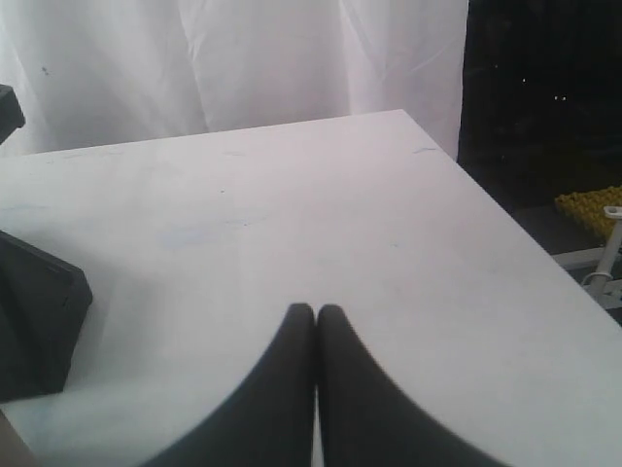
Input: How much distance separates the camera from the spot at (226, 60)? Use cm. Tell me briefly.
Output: Roughly 74.3 cm from the viewpoint.
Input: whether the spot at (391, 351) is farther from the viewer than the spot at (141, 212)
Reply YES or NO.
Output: NO.
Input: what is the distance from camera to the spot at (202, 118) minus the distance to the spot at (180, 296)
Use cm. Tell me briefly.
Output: The gap is 39.2 cm.
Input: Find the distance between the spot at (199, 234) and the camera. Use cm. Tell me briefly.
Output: 46.2 cm from the camera.
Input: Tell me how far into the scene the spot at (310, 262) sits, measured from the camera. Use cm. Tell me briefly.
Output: About 41.3 cm.
